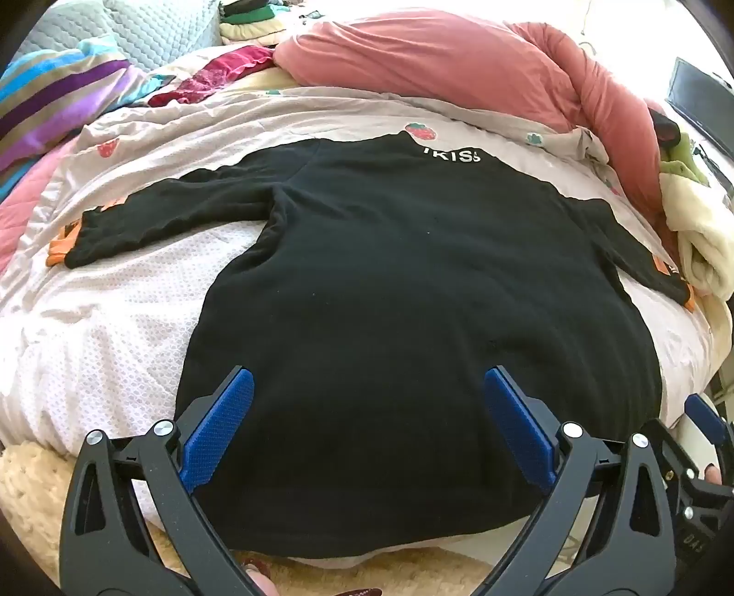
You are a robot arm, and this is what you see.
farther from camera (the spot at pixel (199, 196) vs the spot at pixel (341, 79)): the spot at pixel (341, 79)
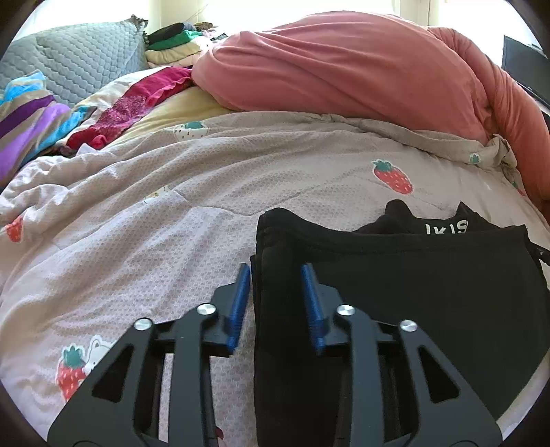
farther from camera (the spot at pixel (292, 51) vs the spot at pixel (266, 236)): the spot at pixel (292, 51)
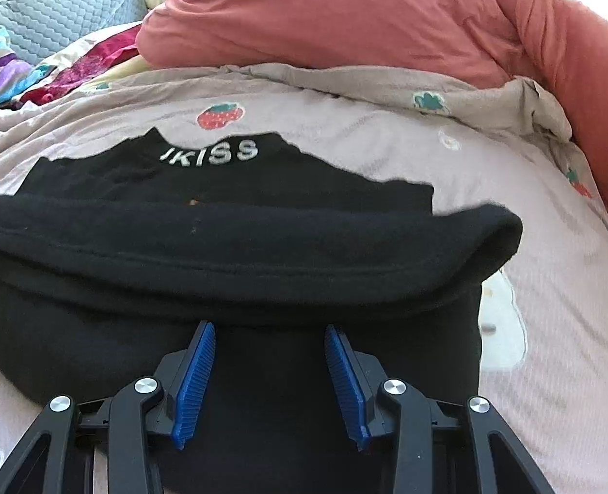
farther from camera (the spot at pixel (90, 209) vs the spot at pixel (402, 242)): the spot at pixel (90, 209)
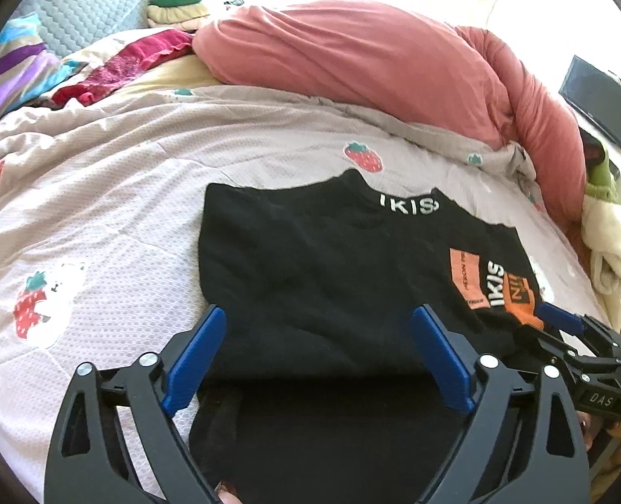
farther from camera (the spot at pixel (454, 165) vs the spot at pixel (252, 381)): the spot at pixel (454, 165)
